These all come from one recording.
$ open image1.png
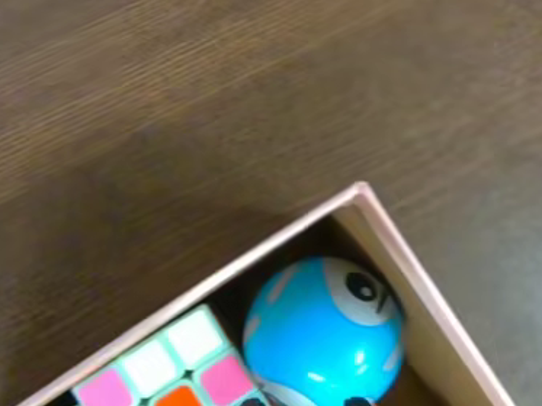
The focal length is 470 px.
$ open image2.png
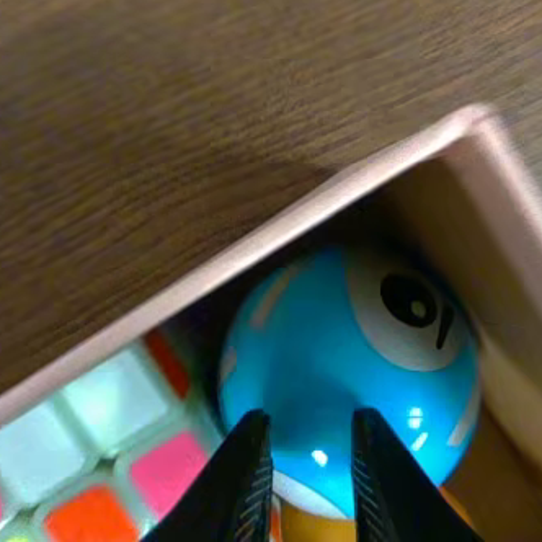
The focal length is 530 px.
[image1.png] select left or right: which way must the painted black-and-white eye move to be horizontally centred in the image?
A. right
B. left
B.
